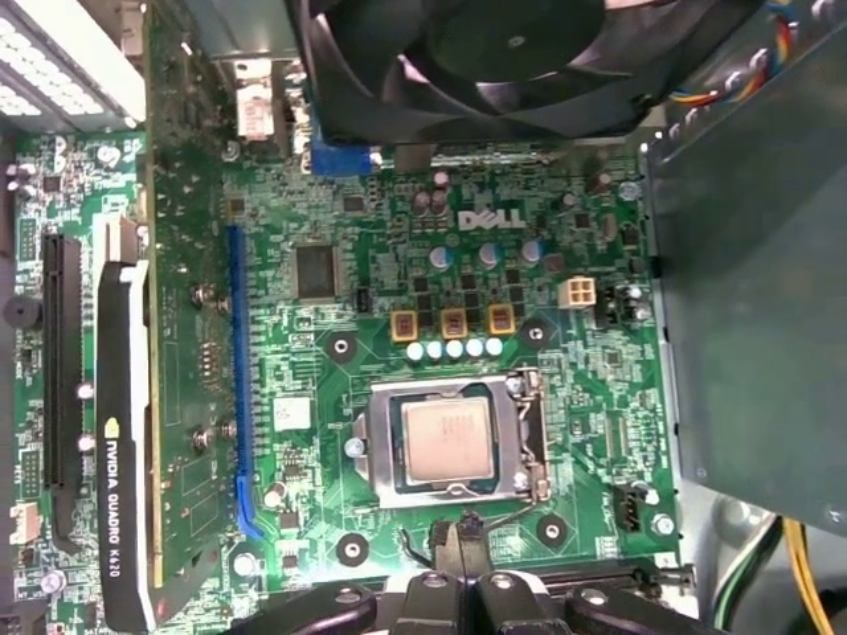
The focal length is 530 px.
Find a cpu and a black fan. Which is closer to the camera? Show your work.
Cpu: pixel (454, 441), depth ≈ 18.7 cm
Black fan: pixel (531, 66), depth ≈ 11.7 cm
Compare the depths: 11.7 < 18.7
Closer to the camera: black fan
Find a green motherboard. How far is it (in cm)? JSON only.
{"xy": [332, 384], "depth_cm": 19.2}
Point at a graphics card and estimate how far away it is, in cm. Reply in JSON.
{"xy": [126, 438], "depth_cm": 12.1}
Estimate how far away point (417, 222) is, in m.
0.199
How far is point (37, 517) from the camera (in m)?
0.179
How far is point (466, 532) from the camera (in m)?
0.142
